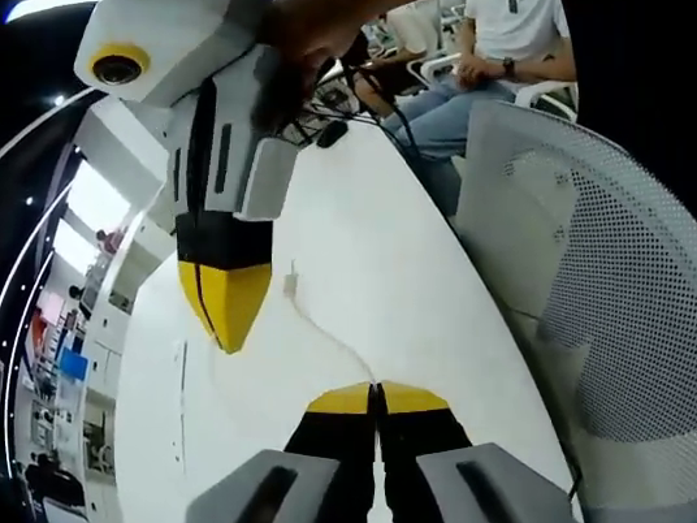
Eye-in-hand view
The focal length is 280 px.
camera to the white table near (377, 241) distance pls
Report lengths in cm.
39.3 cm

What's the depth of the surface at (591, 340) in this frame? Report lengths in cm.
15.1 cm

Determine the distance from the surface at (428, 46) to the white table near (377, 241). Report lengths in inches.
63.4 in

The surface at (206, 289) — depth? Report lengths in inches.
4.2 in

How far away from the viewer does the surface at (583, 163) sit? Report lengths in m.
0.134 m

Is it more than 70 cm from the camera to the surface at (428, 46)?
Yes

